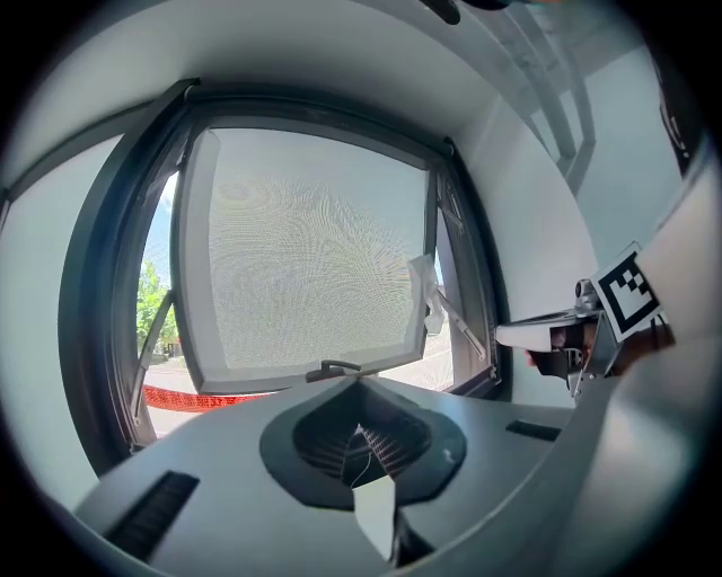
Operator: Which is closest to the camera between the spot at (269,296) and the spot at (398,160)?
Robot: spot at (269,296)
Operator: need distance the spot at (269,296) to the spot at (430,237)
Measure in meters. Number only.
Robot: 0.57
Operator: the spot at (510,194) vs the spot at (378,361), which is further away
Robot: spot at (378,361)
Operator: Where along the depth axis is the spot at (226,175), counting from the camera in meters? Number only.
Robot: 0.33
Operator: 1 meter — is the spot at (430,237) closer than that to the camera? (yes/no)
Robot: Yes
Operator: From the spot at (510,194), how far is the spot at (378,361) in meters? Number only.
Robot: 0.69
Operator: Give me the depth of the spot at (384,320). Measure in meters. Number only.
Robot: 0.58
